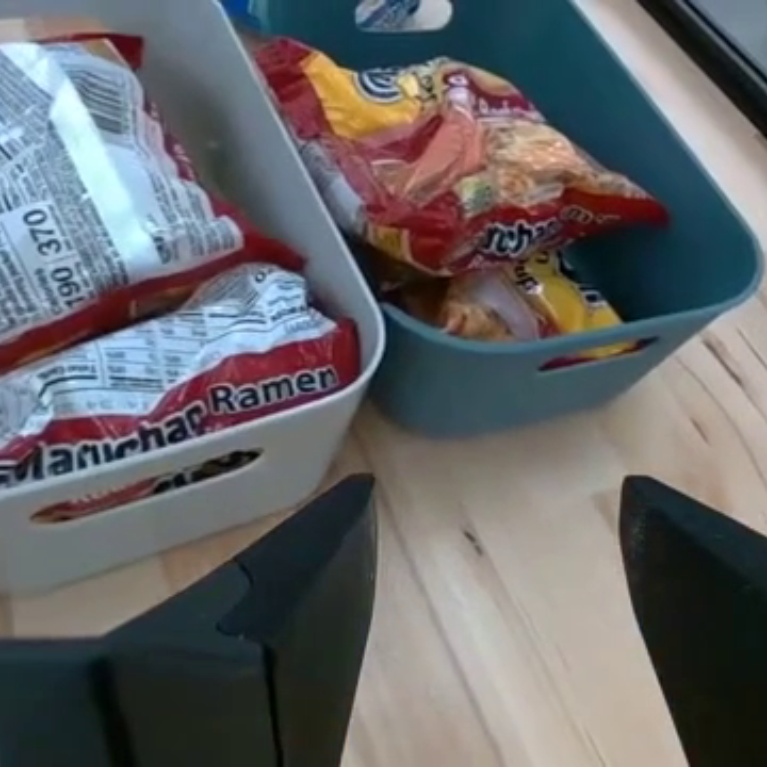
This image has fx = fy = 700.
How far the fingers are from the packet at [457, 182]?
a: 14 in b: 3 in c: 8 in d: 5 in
d
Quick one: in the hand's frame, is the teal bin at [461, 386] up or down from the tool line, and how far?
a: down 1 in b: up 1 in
a
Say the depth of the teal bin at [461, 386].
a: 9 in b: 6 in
a
